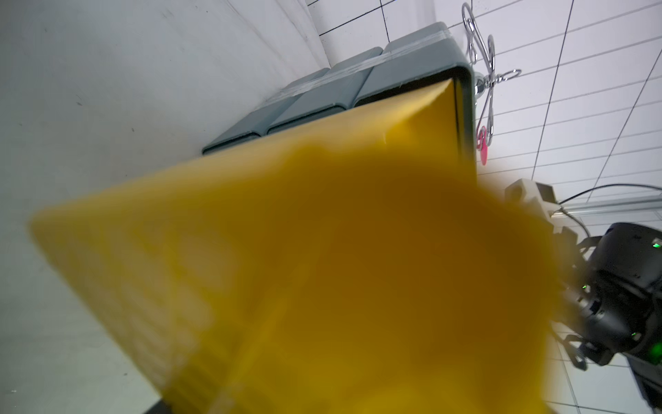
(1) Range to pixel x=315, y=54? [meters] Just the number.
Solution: 0.470
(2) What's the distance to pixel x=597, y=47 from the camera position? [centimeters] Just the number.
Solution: 44.3
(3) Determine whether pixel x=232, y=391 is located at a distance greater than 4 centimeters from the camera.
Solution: yes
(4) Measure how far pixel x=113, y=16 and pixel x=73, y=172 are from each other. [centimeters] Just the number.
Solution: 11.1
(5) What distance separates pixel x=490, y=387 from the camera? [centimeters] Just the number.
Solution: 6.3
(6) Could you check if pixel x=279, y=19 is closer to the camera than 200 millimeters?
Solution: no
